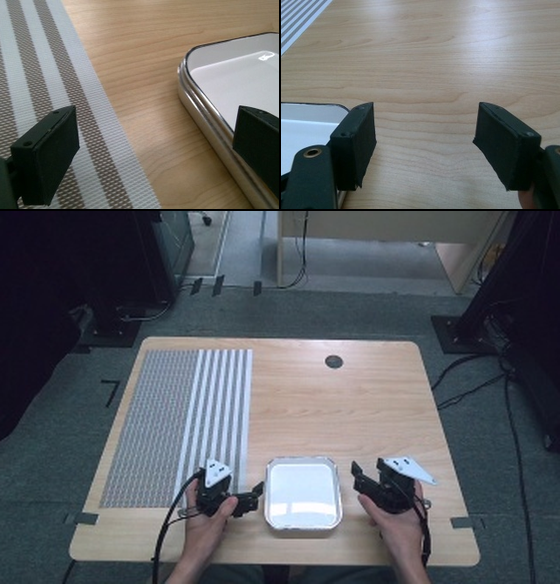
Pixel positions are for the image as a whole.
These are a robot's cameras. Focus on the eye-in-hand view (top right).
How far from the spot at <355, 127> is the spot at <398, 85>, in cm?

13.4 centimetres.

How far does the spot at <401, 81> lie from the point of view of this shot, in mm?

208 millimetres.

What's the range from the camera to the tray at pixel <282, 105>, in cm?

17.2 centimetres.

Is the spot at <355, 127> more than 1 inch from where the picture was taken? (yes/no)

Yes.

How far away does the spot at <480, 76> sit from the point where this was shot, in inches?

7.8 inches.

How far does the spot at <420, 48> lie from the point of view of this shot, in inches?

9.5 inches.

